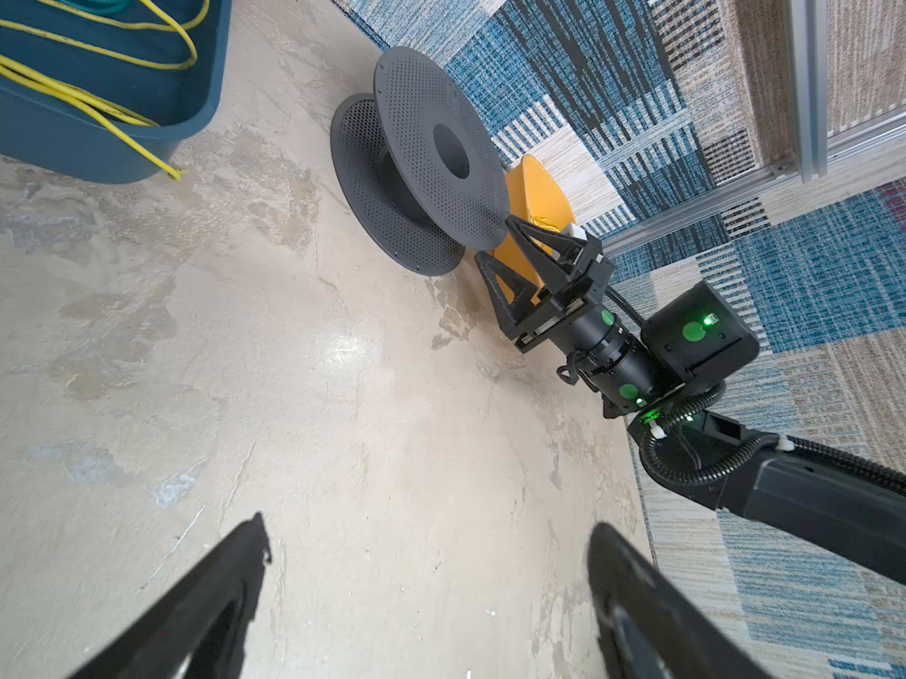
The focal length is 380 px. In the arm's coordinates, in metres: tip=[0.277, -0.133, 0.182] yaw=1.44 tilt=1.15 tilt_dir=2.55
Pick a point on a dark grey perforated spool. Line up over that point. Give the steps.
Dark grey perforated spool: pixel (420, 246)
Going straight down, the gripper lands at: (191, 547)
Offset right in the image ~ 0.150 m
Offset up in the image ~ 0.264 m
Image right, in the arm's axes = (cos(yaw), sin(yaw)) = (cos(1.44), sin(1.44)) = (0.130, 0.991)
Image up, in the arm's axes = (-sin(yaw), cos(yaw)) = (-0.991, 0.130)
Move = offset right * image right + offset up * image up = 0.150 * (0.130, 0.991) + 0.264 * (-0.991, 0.130) = (-0.242, 0.183) m
New position = tip + move = (0.277, -0.133) + (-0.242, 0.183) = (0.035, 0.050) m
Length of the move = sqrt((-0.242)**2 + 0.183**2) = 0.303 m
Lined up already (within 0.02 m)? 0.303 >= 0.02, so no
